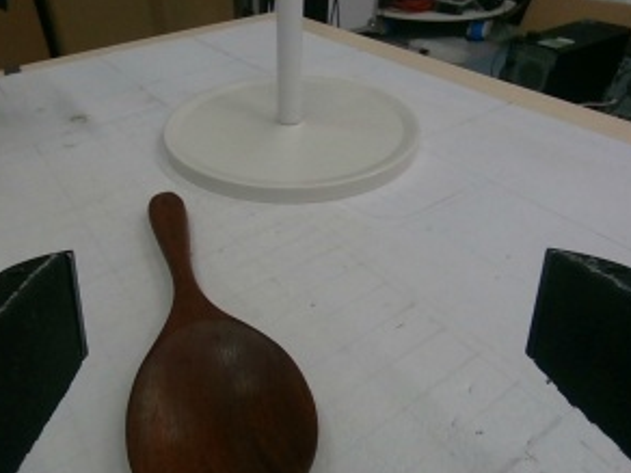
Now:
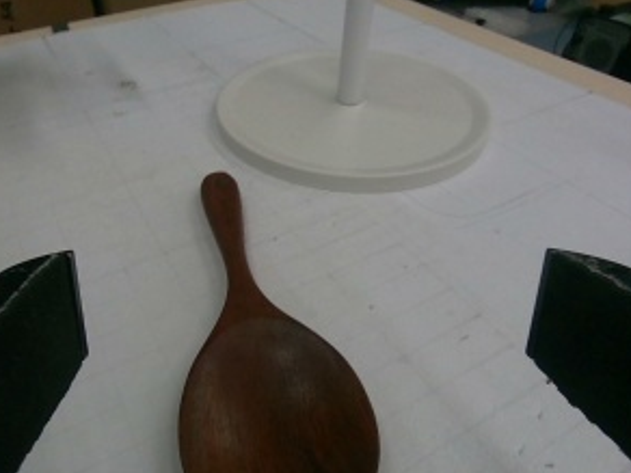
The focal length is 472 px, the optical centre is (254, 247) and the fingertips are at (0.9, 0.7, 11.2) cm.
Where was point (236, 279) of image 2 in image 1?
[182, 286]
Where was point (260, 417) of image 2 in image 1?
[206, 413]
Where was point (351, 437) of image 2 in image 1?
[292, 423]
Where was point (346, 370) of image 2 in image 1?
[288, 363]
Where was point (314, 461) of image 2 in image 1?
[257, 448]
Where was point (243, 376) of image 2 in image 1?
[188, 376]
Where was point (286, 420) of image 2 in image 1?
[231, 413]
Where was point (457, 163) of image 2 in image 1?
[390, 170]
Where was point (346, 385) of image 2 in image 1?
[289, 377]
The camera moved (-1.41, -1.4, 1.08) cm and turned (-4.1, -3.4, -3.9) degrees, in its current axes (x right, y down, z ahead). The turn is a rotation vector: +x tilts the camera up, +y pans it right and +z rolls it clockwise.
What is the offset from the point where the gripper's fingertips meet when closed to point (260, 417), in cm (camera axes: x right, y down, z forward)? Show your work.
Same point in image 1: (206, 413)
Lens distortion: small
Without the rotation = (206, 413) rotated by (4.1, 3.4, 3.9) degrees = (225, 373)
Disparity in y = 373 − 417 = -44 px
Pixels from centre = 373 − 247 = 126 px
Depth = (focal length × move down − pixels from centre × move ahead) ÷ disparity = (472 × (-1.4) − 126 × 1.08) ÷ (-44) = (-660.8 − 136.08) ÷ (-44) = -796.88 ÷ (-44) = 18.1 cm
Right of the camera = (x − centre x) × depth ÷ focal length = (260 − 254) × 18.1 ÷ 472 = 0.2 cm
Down from the camera = (y − centre y) × depth ÷ focal length = (417 − 247) × 18.1 ÷ 472 = 6.5 cm
From the fingertips = (right, down, depth) − fingertips = (0.2, 6.5, 18.1) − (0.9, 0.7, 11.2) = (-0.7, 5.8, 6.9) cm
If I closed now, would that point be between the fingertips? no
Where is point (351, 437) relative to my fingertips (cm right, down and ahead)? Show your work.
Same point in image 1: (292, 423)
Lens distortion: small
Without the rotation = (292, 423) rotated by (4.1, 3.4, 3.9) degrees = (308, 389)
Disparity in y = 389 − 437 = -48 px
Pixels from centre = 389 − 247 = 142 px
Depth = (focal length × move down − pixels from centre × move ahead) ÷ disparity = (472 × (-1.4) − 142 × 1.08) ÷ (-48) = (-660.8 − 153.36) ÷ (-48) = -814.16 ÷ (-48) = 17.0 cm
Right of the camera = (x − centre x) × depth ÷ focal length = (351 − 254) × 17.0 ÷ 472 = 3.5 cm
Down from the camera = (y − centre y) × depth ÷ focal length = (437 − 247) × 17.0 ÷ 472 = 6.8 cm
From the fingertips = (right, down, depth) − fingertips = (3.5, 6.8, 17.0) − (0.9, 0.7, 11.2) = (2.6, 6.1, 5.8) cm
If I closed now, would that point be between the fingertips? no
